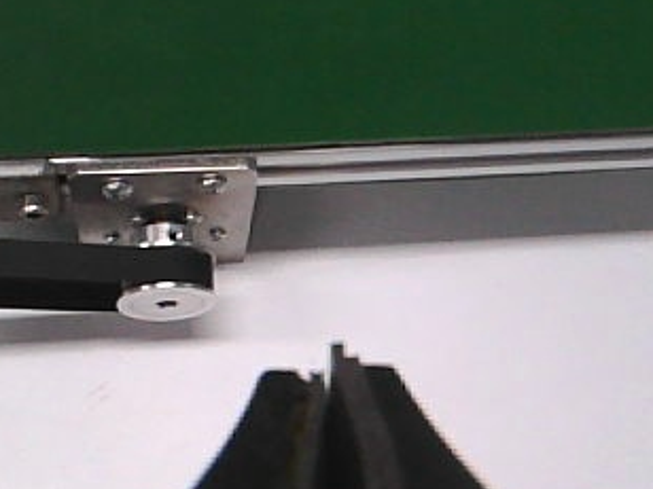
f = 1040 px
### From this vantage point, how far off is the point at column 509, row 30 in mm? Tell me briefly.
From the viewpoint of this photo, the point at column 509, row 30 is 297mm away.

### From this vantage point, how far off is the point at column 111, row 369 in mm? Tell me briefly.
From the viewpoint of this photo, the point at column 111, row 369 is 317mm away.

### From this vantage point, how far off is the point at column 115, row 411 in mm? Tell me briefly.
From the viewpoint of this photo, the point at column 115, row 411 is 313mm away.

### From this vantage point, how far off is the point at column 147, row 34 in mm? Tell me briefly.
From the viewpoint of this photo, the point at column 147, row 34 is 285mm away.

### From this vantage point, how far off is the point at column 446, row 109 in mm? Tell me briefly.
From the viewpoint of this photo, the point at column 446, row 109 is 285mm away.

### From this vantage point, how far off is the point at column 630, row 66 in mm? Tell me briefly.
From the viewpoint of this photo, the point at column 630, row 66 is 296mm away.

